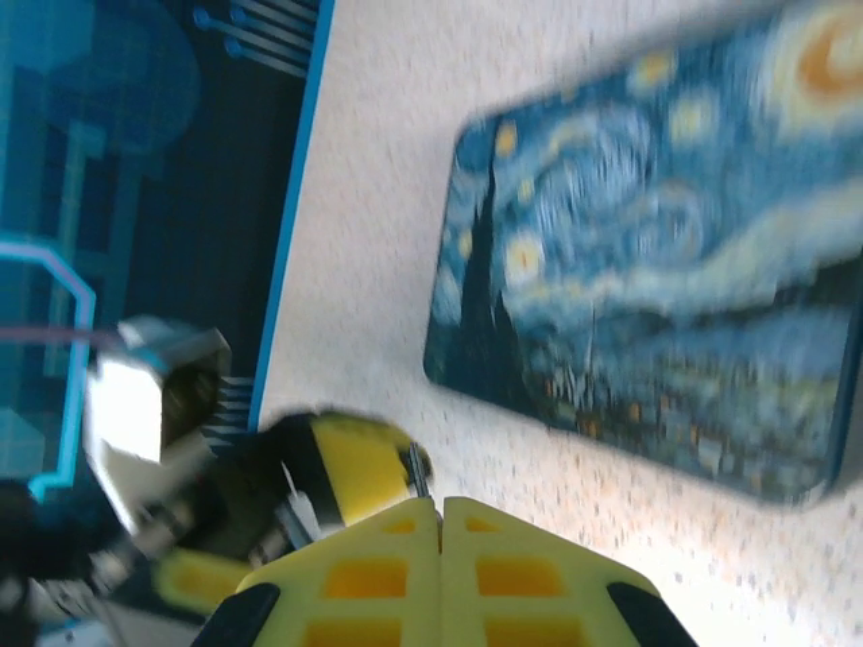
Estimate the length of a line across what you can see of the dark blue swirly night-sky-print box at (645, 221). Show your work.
Real size: about 12.8 cm
Opposite edges: (639, 455), (650, 53)
Size in pixels = sqrt((650 - 639)^2 + (455 - 53)^2) = 402 px
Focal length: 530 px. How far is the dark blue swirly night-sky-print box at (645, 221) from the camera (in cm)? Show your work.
Distance from the camera = focal length * real size / size in pixels = 530 * 12.8 / 402 = 16.9 cm
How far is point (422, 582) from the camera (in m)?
0.064
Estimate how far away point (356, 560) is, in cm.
7.1
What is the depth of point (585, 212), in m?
0.186
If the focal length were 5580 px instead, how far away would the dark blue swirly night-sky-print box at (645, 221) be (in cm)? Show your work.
Distance from the camera = focal length * real size / size in pixels = 5580 * 12.8 / 402 = 177.7 cm
